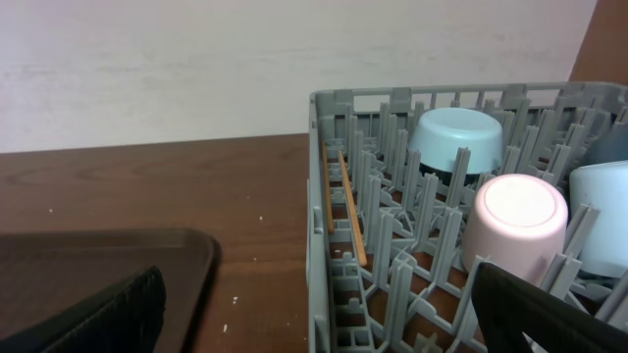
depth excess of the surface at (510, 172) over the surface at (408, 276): 0.148 m
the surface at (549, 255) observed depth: 0.220 m
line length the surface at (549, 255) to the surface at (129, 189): 0.500 m
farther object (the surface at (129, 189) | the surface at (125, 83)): the surface at (125, 83)
